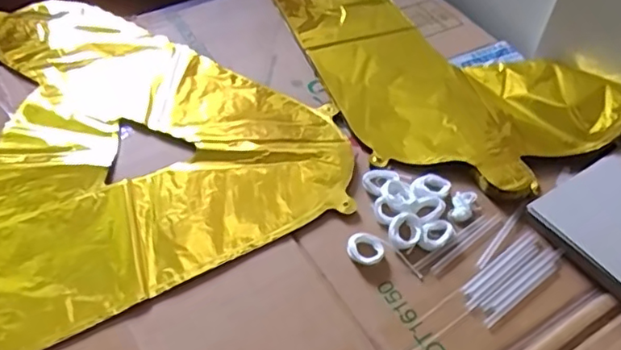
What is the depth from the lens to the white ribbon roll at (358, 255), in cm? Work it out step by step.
Edges: (346, 249), (384, 249)
Real size parallel to the image plane ≈ 2.8 cm
Size in the image = 384 - 346 = 38 px
Focal length ≈ 580 px
Distance = focal length × real size / size in the image = 580 × 2.8 / 38 = 42.7 cm
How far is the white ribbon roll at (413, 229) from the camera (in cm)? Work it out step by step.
Edges: (404, 212), (404, 250)
Real size parallel to the image plane ≈ 2.8 cm
Size in the image = 250 - 212 = 38 px
Distance = focal length × real size / size in the image = 580 × 2.8 / 38 = 42.7 cm
